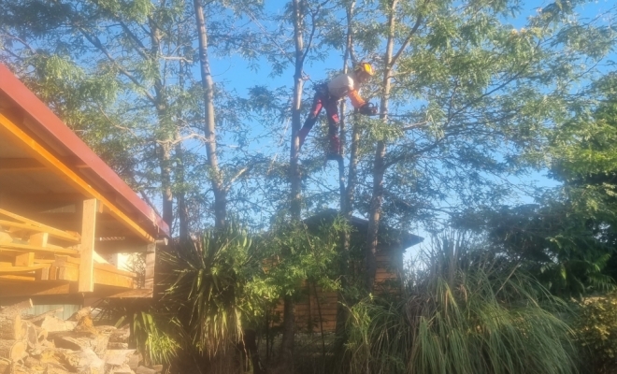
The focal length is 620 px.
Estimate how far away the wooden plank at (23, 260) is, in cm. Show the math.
Edge pixels: (15, 259), (34, 259)
True size ≈ 17.9 cm
Size in the image = 34 − 15 = 19 px
Depth = focal length × true size ÷ size in the image = 620 × 17.9 ÷ 19 = 584.1 cm
